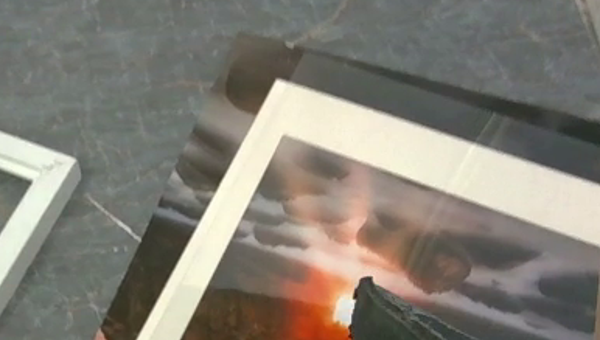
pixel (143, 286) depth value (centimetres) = 43.6
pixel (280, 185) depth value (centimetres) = 49.5
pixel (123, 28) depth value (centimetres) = 56.7
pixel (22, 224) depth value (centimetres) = 42.5
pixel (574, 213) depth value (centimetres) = 51.2
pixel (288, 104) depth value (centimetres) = 53.9
